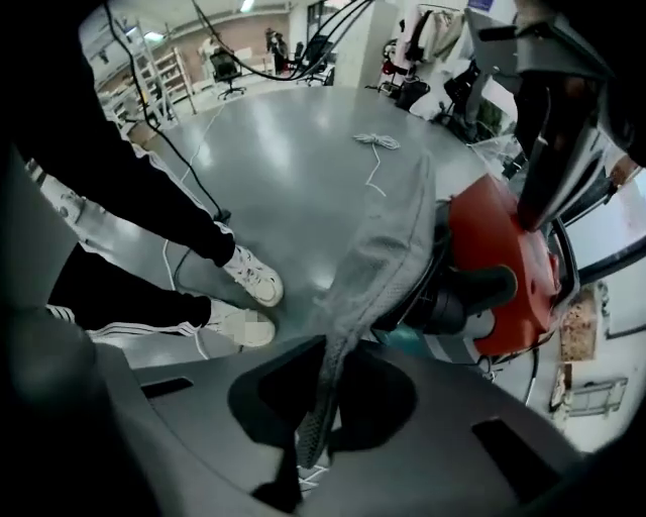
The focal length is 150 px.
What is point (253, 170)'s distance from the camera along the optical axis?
63.9 centimetres

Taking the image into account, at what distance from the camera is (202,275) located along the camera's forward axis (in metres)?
0.486

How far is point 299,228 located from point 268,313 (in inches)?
12.92

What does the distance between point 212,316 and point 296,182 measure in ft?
2.004

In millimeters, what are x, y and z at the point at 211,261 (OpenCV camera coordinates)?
(-448, 3, 505)

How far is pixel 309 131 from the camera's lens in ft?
2.496

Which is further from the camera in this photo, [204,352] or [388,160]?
[388,160]

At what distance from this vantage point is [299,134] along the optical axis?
74.4 cm

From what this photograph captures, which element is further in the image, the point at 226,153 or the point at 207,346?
the point at 226,153

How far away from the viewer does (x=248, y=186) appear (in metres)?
0.610

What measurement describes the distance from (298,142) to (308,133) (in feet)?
0.379

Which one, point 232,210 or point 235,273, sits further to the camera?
point 232,210

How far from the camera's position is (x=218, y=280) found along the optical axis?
489 mm

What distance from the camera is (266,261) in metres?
0.528

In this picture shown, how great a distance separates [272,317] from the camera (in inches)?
18.69

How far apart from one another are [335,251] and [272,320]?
0.329m

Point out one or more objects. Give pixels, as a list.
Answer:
- black knob (474, 294)

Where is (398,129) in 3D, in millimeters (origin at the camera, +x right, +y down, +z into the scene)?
(543, -1000, 891)
